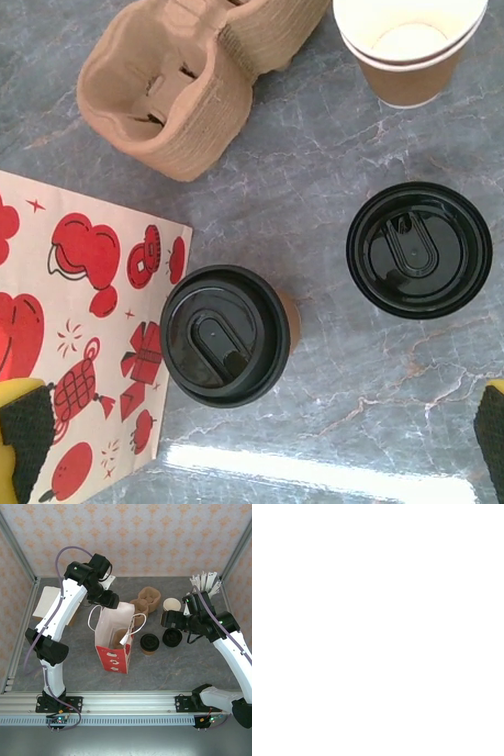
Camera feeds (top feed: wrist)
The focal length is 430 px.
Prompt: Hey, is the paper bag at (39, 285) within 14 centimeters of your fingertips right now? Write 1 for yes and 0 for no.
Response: 0

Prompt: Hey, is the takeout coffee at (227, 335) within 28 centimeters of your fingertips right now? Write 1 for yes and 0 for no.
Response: 1

